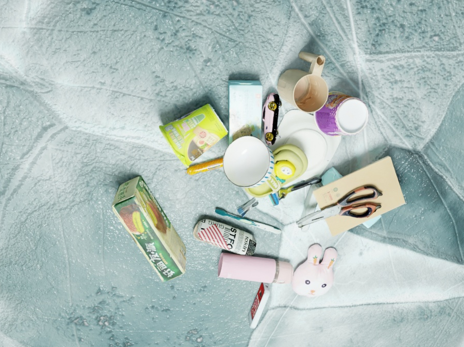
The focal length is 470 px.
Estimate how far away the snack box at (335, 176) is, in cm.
122.4
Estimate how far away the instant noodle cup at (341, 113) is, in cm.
109.6
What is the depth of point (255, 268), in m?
1.24
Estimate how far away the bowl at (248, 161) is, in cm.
106.8
